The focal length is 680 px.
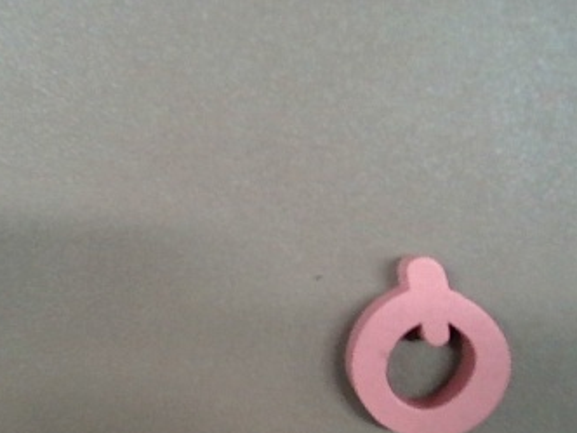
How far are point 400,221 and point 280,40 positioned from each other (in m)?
0.045

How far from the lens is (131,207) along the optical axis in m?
0.142

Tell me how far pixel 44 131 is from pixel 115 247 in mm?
29

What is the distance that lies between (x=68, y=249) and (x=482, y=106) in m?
0.092

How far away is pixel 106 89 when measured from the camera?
140 millimetres

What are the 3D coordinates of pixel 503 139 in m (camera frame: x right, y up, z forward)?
(0.044, 0.016, 0.146)

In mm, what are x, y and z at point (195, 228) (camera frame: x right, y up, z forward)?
(-20, -3, 143)

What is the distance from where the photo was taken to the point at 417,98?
14.4 cm

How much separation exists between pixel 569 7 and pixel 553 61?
11mm

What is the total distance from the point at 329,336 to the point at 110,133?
64mm

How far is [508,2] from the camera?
5.68 inches

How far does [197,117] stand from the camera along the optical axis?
14.2 cm

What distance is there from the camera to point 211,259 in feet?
0.470

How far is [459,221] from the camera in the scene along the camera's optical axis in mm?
146

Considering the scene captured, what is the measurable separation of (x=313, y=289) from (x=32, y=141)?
2.66 inches

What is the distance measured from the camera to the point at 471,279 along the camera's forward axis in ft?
0.481

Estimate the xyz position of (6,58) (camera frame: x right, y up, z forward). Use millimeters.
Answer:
(-59, 33, 139)

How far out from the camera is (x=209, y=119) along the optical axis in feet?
0.466
